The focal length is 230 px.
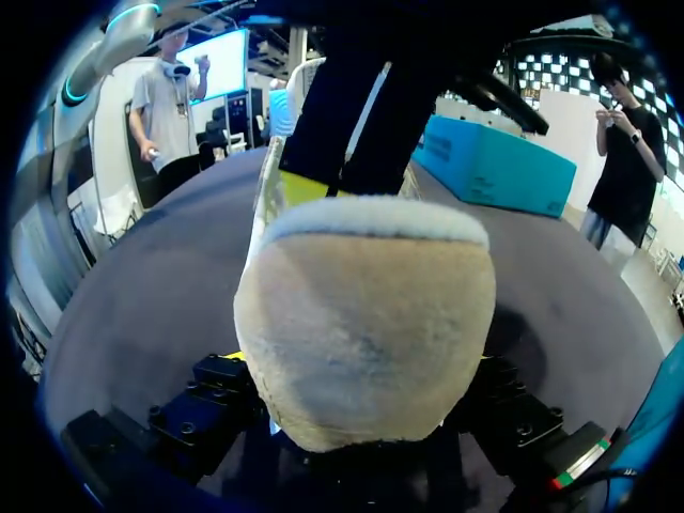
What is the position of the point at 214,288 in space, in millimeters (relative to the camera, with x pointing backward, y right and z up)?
(-173, -129, -23)

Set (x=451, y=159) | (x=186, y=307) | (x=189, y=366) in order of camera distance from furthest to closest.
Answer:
(x=451, y=159) > (x=186, y=307) > (x=189, y=366)

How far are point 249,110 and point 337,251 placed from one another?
16.272 feet

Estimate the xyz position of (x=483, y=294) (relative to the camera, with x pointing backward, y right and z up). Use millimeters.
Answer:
(-50, 32, -8)

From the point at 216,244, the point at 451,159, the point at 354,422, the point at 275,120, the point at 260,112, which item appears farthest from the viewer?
the point at 260,112

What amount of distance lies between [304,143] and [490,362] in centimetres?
10.5

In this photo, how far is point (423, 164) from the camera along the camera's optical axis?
1.645ft

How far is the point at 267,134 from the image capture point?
3.326m

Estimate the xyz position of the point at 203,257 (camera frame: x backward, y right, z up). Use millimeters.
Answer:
(-207, -169, 7)

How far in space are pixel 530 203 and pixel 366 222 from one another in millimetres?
462

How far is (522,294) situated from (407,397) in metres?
0.195

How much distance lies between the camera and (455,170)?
35.3cm

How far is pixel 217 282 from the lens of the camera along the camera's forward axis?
0.585 feet

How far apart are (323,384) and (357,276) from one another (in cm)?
2.9

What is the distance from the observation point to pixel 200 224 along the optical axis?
26.3cm

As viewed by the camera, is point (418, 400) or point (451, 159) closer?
point (418, 400)

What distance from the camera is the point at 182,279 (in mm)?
177

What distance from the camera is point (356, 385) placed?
1.96 inches

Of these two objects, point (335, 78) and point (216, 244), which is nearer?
point (335, 78)

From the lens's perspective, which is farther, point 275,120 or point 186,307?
point 275,120

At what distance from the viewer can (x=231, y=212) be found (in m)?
0.290

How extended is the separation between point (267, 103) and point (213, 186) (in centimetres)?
498.3

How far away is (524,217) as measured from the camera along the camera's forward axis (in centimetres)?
32.5
